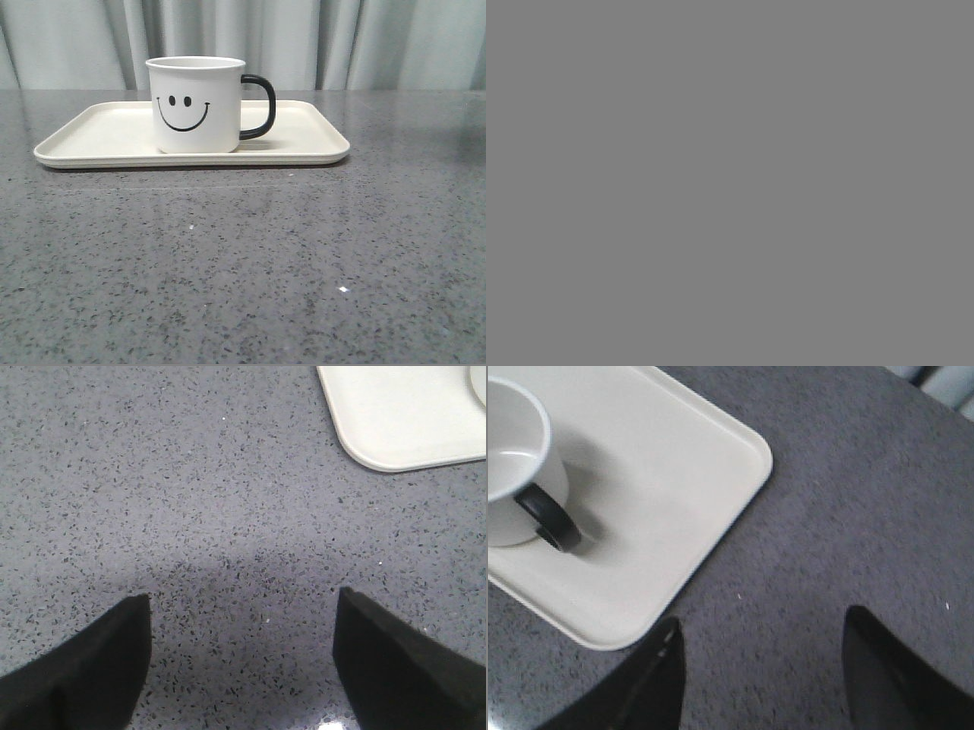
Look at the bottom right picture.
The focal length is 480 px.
**Question:** Left of the end effector or right of it, where's the mug seen at [497, 461]?
**Answer:** left

**Question:** Is the plate seen at [676, 461] left or right of the robot hand?
**Answer:** left

**Question:** If the hand keeps moving straight where it points, how far until the fingertips are level with the plate seen at [676, 461]? Report lengths in cm.
**Answer:** 29.7 cm

**Question:** How far off is the mug seen at [497, 461] from whoever took this picture? Report lengths in cm.
**Answer:** 38.0 cm

